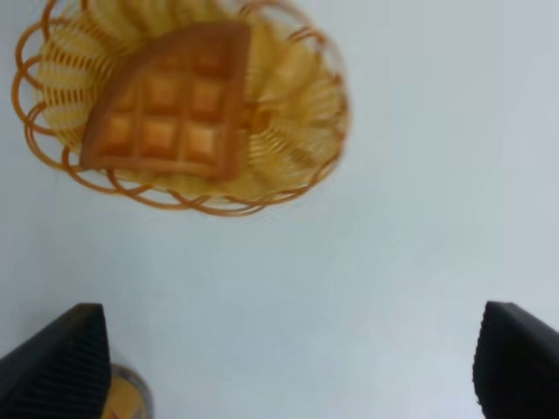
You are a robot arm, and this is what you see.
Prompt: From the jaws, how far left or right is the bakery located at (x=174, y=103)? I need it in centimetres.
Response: 5.2 to the left

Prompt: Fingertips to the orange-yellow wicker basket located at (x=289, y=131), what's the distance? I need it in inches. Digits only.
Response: 8.3

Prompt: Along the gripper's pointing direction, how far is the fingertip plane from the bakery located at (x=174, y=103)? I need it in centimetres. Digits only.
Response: 17.4

